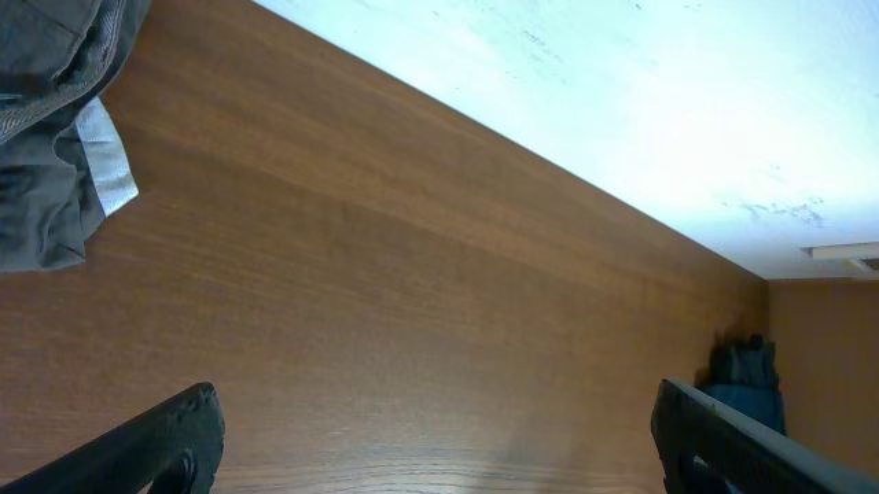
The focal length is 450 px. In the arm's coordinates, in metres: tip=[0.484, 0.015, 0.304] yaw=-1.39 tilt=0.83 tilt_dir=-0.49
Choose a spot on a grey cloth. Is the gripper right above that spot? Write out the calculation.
Grey cloth: at (62, 61)
Spot straight below the gripper: (216, 339)
Error right in the picture ≈ -0.107 m
Error up in the picture ≈ 0.169 m
Picture right, in the arm's axes = (cos(yaw), sin(yaw)) = (cos(-1.39), sin(-1.39)) = (0.180, -0.984)
Picture up, in the arm's axes = (-sin(yaw), cos(yaw)) = (0.984, 0.180)
Move = error right × picture right + error up × picture up = -0.107 × (0.180, -0.984) + 0.169 × (0.984, 0.180) = (0.147, 0.136) m
Goal = tip + move = (0.484, 0.015) + (0.147, 0.136) = (0.631, 0.151) m
Distance to move = √(0.147² + 0.136²) = 0.200 m
Lined up (within 0.02 m)? 0.200 ≥ 0.02, so no
